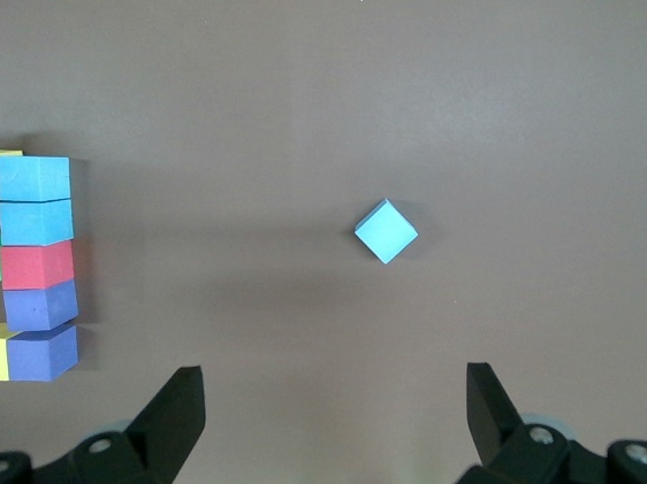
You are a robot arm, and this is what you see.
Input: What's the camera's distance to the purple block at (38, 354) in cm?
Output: 61.7
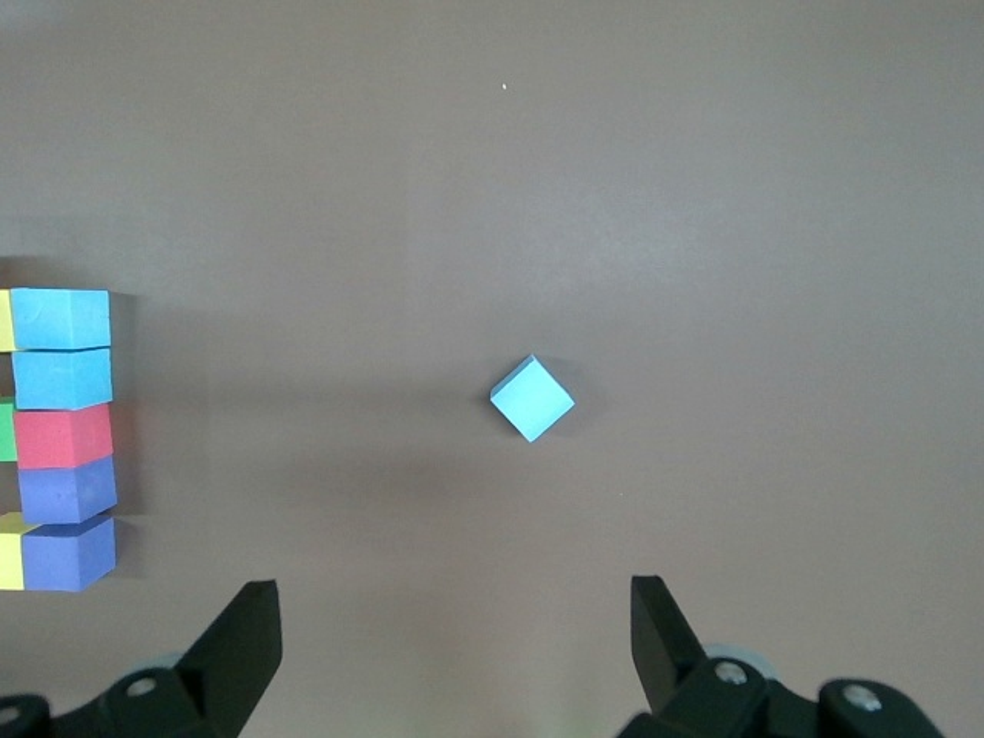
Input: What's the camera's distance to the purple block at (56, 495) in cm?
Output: 61.5
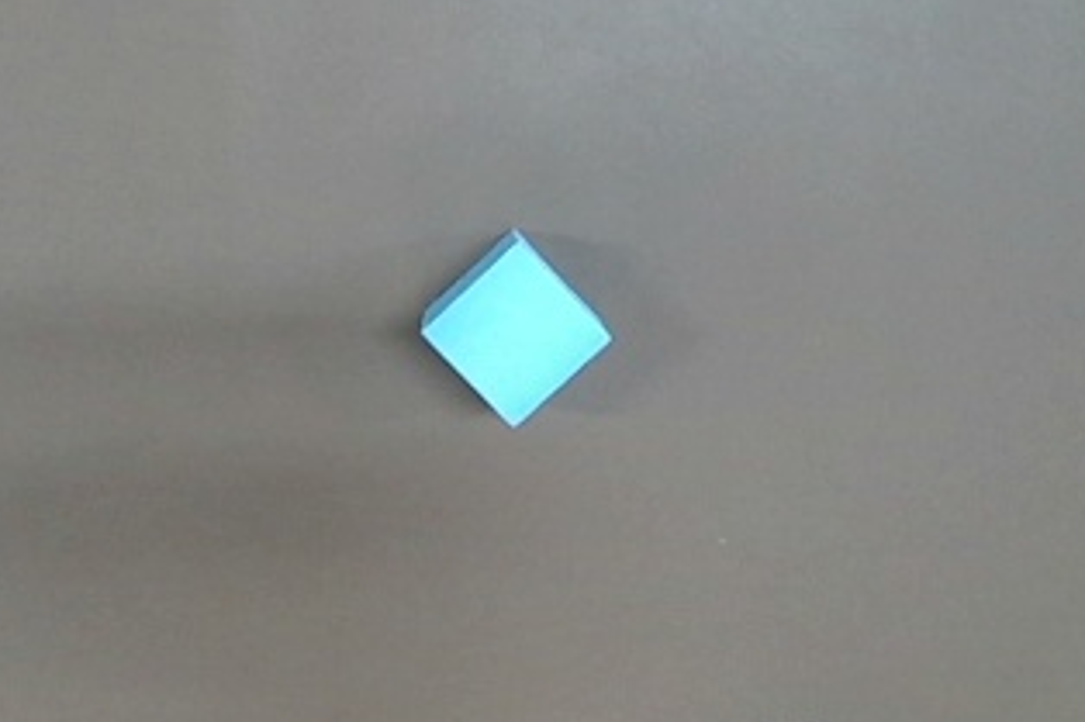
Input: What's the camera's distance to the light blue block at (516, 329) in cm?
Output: 59.1
